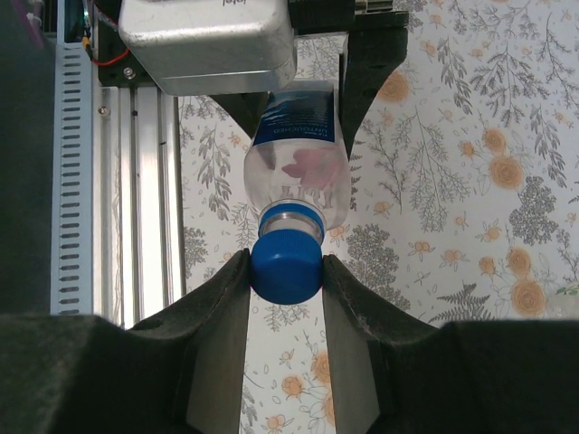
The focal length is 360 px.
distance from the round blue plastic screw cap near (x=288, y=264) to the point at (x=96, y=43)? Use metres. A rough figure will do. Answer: 0.41
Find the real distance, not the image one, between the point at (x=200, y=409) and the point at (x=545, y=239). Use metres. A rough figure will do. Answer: 0.46
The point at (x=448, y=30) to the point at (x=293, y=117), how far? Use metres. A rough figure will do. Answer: 0.39
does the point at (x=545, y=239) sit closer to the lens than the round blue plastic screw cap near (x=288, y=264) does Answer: No.
